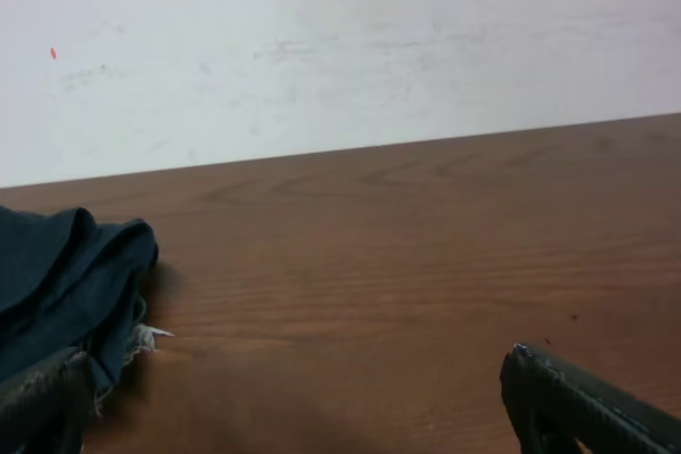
Relative to the jaws, the side-to-side position of the cloth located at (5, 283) is 18 centimeters left.
Counting only the direction the gripper points, the cloth is ahead of the jaw tips by 14 centimeters.
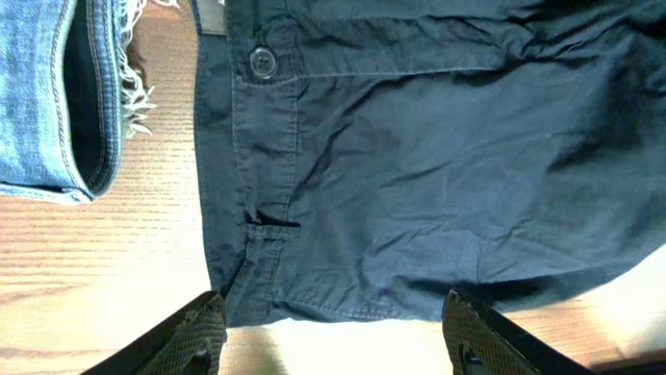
Relative to the jaws, the side-to-side position of the cloth located at (429, 133) is 7 centimeters right.
Counting only the direction the gripper points, the cloth located at (429, 133) is ahead of the jaw tips by 17 centimeters.
